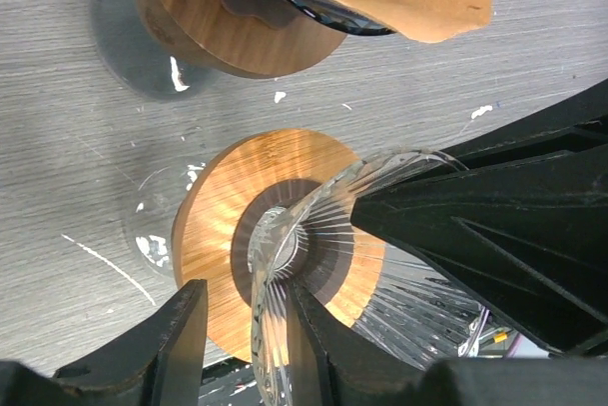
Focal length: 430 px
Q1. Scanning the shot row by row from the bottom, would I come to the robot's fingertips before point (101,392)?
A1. no

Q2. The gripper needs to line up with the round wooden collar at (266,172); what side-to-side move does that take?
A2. right: 0.4 inches

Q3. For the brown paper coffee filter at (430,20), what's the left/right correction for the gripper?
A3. right: 1.8 inches

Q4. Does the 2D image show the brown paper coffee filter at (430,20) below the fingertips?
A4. no

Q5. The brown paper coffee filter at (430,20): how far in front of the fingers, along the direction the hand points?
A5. 1.0 inches

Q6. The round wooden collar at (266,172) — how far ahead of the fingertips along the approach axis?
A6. 1.9 inches

